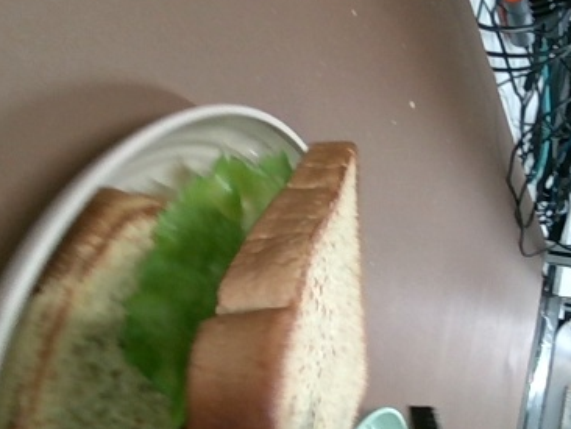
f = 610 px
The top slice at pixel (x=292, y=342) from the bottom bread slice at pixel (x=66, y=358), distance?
About 3.3 inches.

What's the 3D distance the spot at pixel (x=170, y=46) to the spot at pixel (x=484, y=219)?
That's roughly 23.2 inches.

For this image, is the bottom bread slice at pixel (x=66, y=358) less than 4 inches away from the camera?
no

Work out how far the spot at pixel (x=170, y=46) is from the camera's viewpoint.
Its depth is about 9.0 inches.

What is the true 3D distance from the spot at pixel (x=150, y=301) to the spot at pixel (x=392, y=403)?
It's about 14.7 inches.

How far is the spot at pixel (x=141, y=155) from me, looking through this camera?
Around 7.8 inches.

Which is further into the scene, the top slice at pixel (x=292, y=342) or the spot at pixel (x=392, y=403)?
Farther: the spot at pixel (x=392, y=403)

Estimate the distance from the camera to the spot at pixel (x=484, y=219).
Approximately 29.0 inches.

